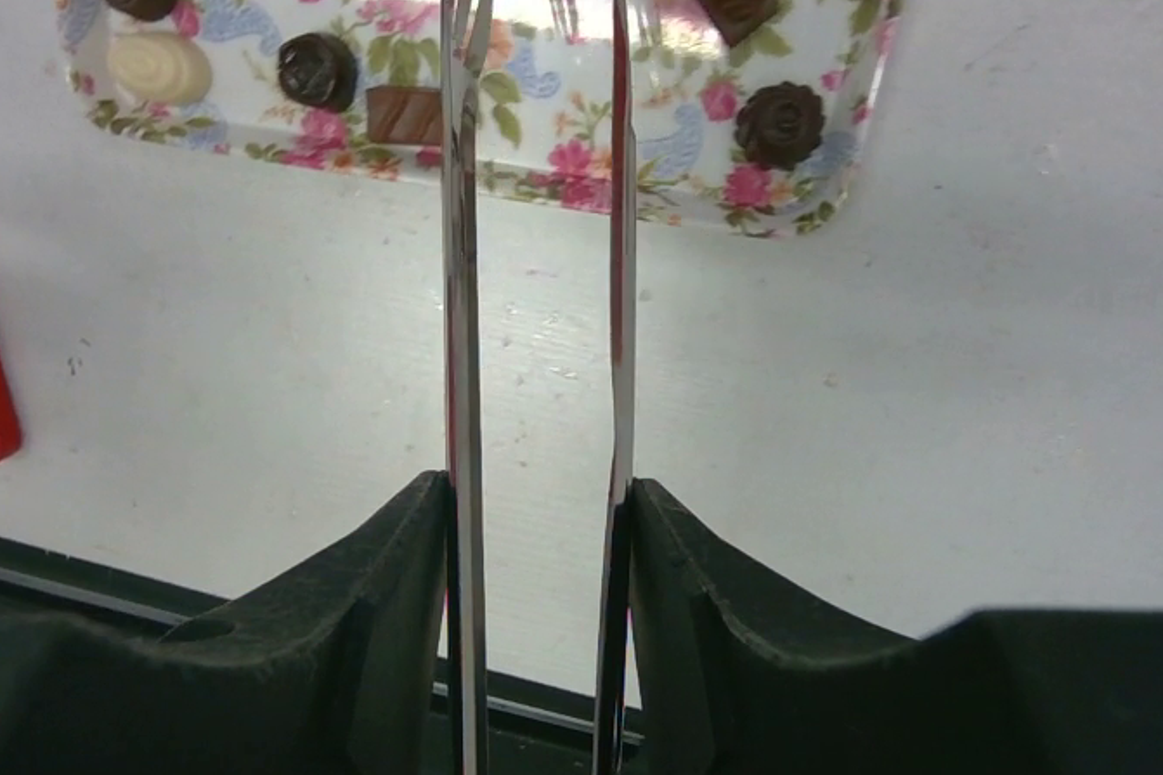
the brown chocolate at pixel (406, 111) real width (mm): 26
direct distance the brown chocolate at pixel (406, 111)–the flower-patterned tray at pixel (818, 47) (mm): 143
